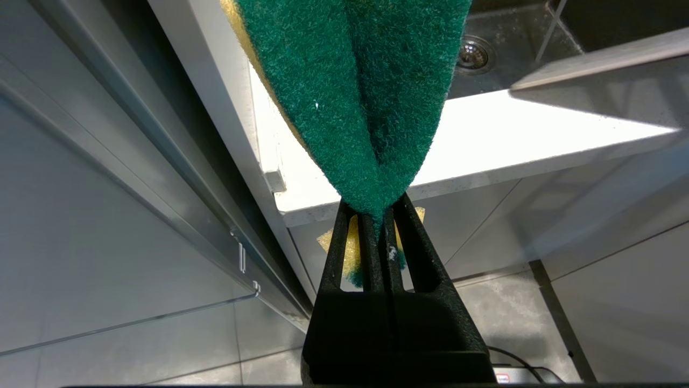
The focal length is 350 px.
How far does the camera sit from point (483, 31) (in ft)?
2.666

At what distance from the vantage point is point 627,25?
2.038 feet

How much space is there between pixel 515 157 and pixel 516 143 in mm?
17

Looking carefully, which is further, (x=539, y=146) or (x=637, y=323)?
(x=637, y=323)

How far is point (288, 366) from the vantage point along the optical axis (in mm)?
987

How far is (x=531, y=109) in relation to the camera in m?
0.387

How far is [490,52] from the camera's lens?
77.4 centimetres

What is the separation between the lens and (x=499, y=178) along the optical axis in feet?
1.252

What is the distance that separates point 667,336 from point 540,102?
66.6 cm

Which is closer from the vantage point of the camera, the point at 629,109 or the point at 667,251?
the point at 629,109

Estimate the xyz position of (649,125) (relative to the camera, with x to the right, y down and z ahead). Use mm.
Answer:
(330, -82, 374)

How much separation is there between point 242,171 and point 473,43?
0.702m

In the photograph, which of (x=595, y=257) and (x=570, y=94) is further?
(x=595, y=257)

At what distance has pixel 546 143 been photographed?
0.368 meters

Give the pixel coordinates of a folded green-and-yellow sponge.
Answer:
[350, 81]

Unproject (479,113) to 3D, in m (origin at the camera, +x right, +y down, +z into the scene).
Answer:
(0.150, -0.096, 0.386)

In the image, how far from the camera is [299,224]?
14.88 inches

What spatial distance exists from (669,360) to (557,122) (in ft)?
2.275
